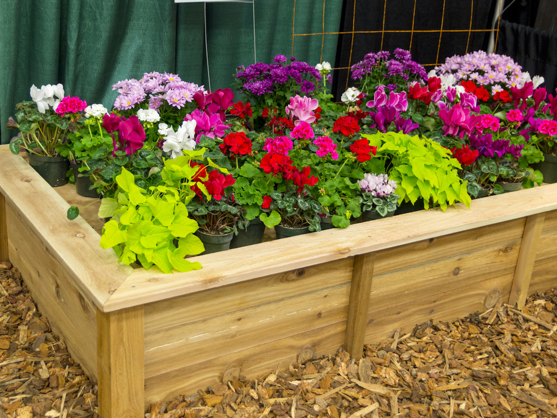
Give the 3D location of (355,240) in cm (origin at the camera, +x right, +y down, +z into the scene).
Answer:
(23, 9, 171)

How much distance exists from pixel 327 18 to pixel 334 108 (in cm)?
102

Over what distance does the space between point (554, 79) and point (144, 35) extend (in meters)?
2.32

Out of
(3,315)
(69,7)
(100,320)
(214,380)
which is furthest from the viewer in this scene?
(69,7)

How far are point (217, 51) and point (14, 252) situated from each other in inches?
56.6

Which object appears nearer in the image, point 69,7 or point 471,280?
point 471,280

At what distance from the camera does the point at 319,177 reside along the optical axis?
6.05 ft

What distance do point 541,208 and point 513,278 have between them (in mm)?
328

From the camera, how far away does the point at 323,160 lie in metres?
1.85

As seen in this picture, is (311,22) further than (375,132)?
Yes

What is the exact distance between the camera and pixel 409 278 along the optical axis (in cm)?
190

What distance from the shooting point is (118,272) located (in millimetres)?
1447

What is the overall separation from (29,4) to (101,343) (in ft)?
5.61

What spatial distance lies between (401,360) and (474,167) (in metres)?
0.77

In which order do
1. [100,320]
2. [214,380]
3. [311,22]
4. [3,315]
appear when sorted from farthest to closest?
1. [311,22]
2. [3,315]
3. [214,380]
4. [100,320]

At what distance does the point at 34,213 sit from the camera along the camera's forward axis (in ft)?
5.66

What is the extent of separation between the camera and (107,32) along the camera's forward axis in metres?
2.63

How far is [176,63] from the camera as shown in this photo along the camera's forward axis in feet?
9.49

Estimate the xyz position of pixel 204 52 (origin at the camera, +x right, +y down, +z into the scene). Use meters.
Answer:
(-0.39, -0.83, 2.99)

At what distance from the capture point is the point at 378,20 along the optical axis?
10.9ft

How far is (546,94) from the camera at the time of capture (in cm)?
247

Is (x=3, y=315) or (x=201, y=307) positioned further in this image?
(x=3, y=315)

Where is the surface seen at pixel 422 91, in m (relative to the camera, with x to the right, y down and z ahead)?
(0.57, -0.46, 2.22)
